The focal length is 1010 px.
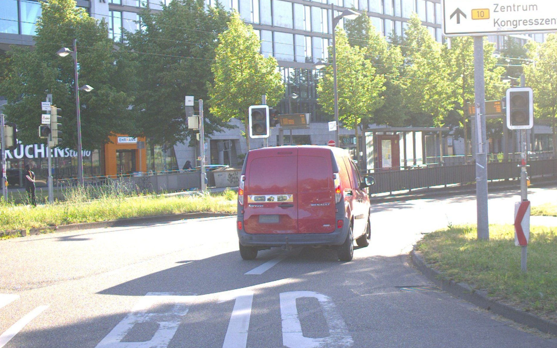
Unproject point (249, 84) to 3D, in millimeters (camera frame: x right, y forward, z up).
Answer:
(-1371, 47201, 4149)

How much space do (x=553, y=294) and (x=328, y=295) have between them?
2852 mm

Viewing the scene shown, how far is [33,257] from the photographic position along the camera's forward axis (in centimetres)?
1635

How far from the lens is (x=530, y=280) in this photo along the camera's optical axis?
1099cm

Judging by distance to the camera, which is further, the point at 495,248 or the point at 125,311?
the point at 495,248

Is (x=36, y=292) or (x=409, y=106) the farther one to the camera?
(x=409, y=106)

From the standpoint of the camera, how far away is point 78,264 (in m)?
15.4

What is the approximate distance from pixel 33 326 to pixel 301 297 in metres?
3.32

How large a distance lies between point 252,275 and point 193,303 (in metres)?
2.67

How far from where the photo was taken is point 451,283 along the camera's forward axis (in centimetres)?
1194

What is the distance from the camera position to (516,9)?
1724 cm

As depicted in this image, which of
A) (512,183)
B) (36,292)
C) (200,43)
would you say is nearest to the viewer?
(36,292)

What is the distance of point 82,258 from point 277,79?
33210 mm

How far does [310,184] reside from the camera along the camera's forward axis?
48.4 ft

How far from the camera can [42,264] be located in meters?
15.2

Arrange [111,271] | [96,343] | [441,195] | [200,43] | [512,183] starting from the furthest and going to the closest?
[200,43] > [512,183] > [441,195] > [111,271] > [96,343]

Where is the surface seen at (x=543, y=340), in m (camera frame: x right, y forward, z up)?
(2.26, 8.65, -1.41)

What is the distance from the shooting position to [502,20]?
17.3 meters

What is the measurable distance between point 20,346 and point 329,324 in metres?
2.89

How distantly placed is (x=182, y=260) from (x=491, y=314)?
6773 mm

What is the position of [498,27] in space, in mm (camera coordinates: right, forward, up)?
(3750, 17264, 2473)

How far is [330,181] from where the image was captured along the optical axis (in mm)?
14710

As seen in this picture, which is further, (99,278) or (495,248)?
(495,248)
